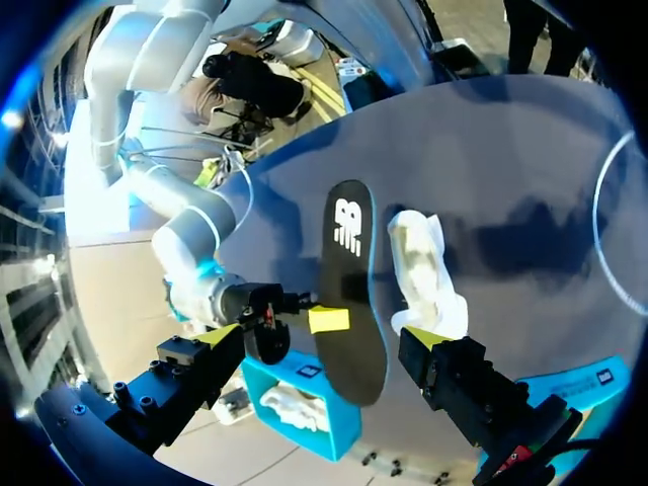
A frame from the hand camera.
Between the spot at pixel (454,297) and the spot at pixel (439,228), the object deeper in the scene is the spot at pixel (439,228).
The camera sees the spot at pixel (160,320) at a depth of 170.3 centimeters.
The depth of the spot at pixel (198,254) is 32.1 centimeters.
